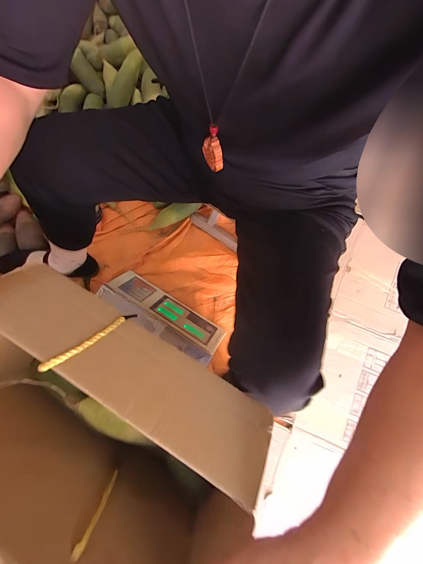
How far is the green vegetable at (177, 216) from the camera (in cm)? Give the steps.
Opposite edges: (149, 225), (201, 204)
Actual size ≈ 16.9 cm
Size in the image = √((201 − 149)² + (225 − 204)²) = 56 px
Focal length ≈ 250 px
Distance from the camera = focal length × actual size ÷ size in the image = 250 × 16.9 ÷ 56 = 75.4 cm
